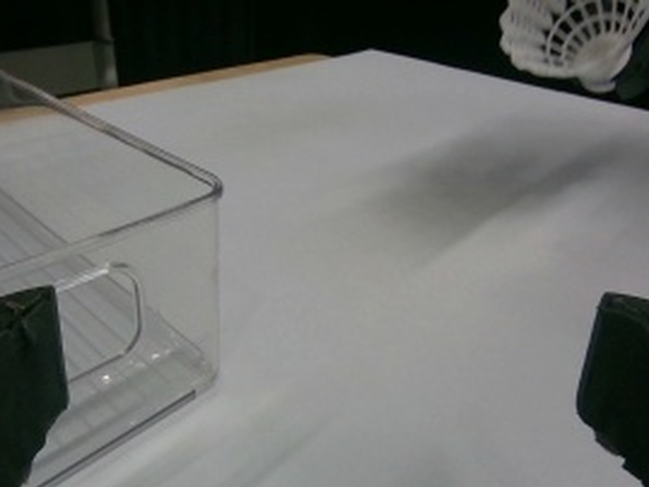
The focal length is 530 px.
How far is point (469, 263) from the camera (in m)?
0.28
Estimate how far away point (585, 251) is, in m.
0.29
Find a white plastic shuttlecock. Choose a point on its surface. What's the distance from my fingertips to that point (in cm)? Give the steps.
Where the fingertips would meet: pixel (317, 324), depth: about 11.4 cm
White plastic shuttlecock: pixel (568, 37), depth: about 25.1 cm
Ahead = object depth - fingertip depth = 25.1 - 11.4 = 13.7 cm
Right of the fingertips: about 13.3 cm
Down from the fingertips: about -12.9 cm
Distance = sqrt(ahead^2 + right^2 + down^2) = sqrt(13.7^2 + 13.3^2 + (-12.9)^2) = 23.0 cm
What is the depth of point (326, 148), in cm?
40.0
